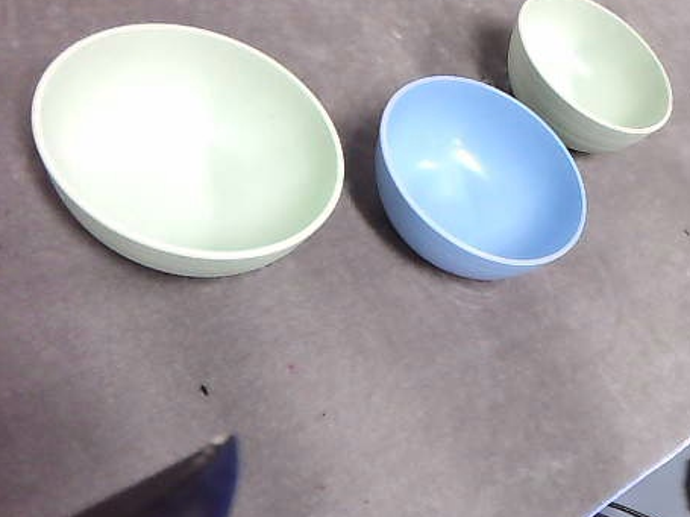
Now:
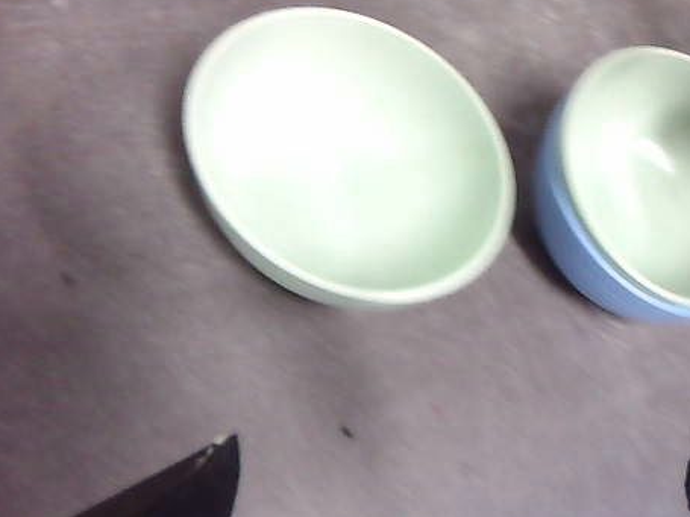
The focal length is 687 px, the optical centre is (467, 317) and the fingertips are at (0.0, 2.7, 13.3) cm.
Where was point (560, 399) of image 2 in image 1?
[412, 354]
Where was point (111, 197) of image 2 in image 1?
out of view
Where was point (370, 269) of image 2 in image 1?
[225, 237]
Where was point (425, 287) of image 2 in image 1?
[276, 244]
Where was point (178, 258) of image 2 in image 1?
[36, 247]
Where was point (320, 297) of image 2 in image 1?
[177, 268]
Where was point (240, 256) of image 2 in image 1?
[95, 241]
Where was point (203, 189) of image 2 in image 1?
[56, 183]
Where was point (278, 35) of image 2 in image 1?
[120, 47]
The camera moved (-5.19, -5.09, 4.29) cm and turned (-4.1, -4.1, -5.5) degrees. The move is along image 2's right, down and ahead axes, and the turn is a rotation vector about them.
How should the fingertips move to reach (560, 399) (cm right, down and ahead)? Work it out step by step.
Match in image 1: (412, 354)
Lens distortion: small
Without the rotation = (412, 354) rotated by (4.1, 4.1, 5.5) degrees = (460, 302)
Shift in x = 460 - 560 = -100 px
Pixels from centre = 460 - 467 = -7 px
Depth = (focal length * move right - pixels from centre * move ahead) / shift = (687 * (-5.19) - (-7) * 4.29) / (-100) = (-3565.53 - (-30.03)) / (-100) = -3535.5 / (-100) = 35.4 cm
Right of the camera = (x - centre x) * depth / focal length = (560 - 467) * 35.4 / 687 = 4.8 cm
Down from the camera = (y - centre y) * depth / focal length = (399 - 317) * 35.4 / 687 = 4.2 cm
From the fingertips = (right, down, depth) - fingertips = (4.8, 4.2, 35.4) - (0.0, 2.7, 13.3) = (4.8, 1.5, 22.1) cm
Between the fingers? no
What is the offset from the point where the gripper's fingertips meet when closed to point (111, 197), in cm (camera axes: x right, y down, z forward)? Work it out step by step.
Match in image 1: out of view, so can't triangulate
Estimated depth: about 29.6 cm
Right of the camera: about -15.2 cm
Down from the camera: about -5.1 cm
From the fingertips = (right, down, depth) - fingertips = (-15.2, -5.1, 29.6) - (0.0, 2.7, 13.3) = (-15.2, -7.8, 16.3) cm
Between the fingers? no
